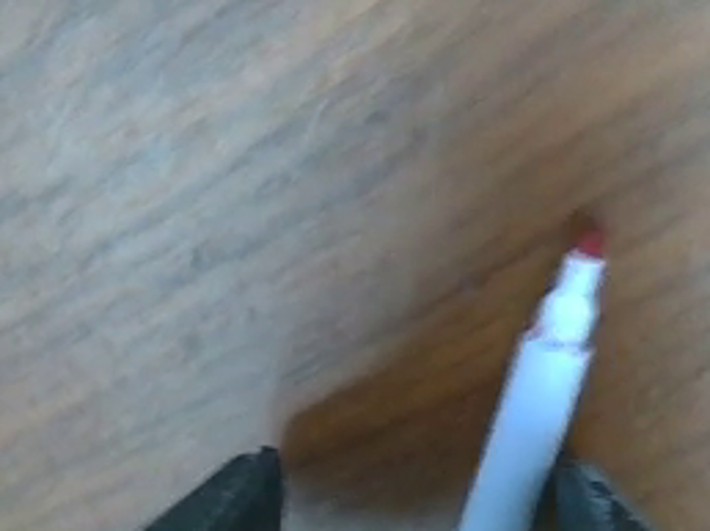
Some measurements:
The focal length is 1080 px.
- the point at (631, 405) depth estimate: 14.2 centimeters
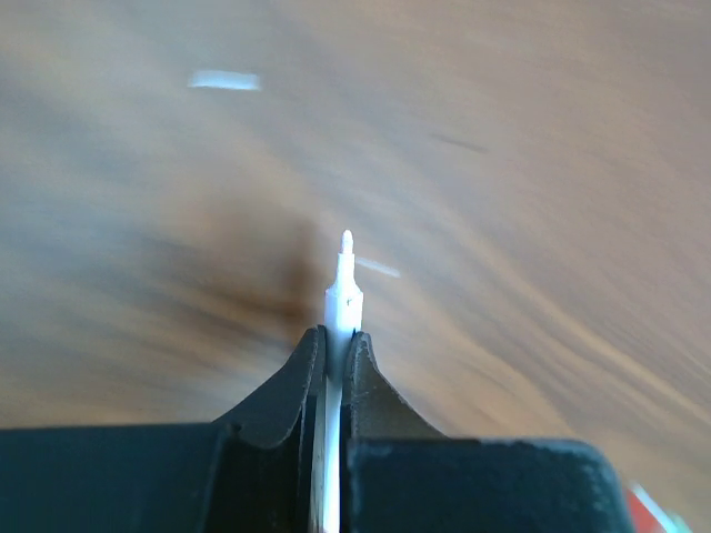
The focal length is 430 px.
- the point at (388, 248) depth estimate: 17.2 centimeters
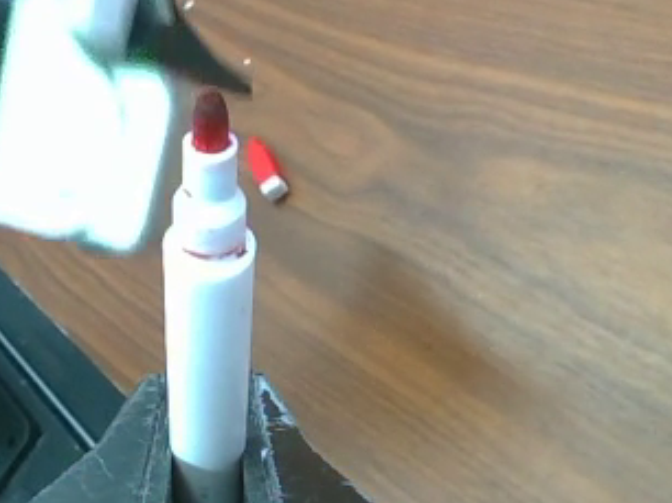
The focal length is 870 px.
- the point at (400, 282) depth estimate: 39.5 centimeters
